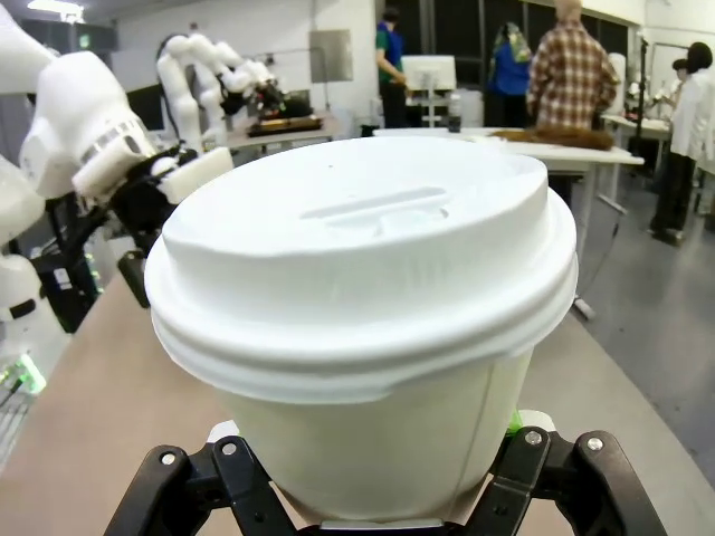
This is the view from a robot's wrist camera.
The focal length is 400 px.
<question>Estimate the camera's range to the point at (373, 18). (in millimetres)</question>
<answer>I'd estimate 5484 millimetres.</answer>
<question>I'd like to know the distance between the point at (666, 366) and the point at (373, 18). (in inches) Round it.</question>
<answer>Approximately 240 inches.</answer>
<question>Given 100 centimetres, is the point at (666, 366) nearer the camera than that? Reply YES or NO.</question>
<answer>NO</answer>
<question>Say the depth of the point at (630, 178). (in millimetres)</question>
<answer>The point at (630, 178) sits about 4330 millimetres away.</answer>
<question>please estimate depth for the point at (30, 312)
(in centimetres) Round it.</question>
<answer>Roughly 57 centimetres from the viewpoint.</answer>
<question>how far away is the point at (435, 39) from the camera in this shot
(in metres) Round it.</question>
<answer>Estimated at 5.69 metres.</answer>
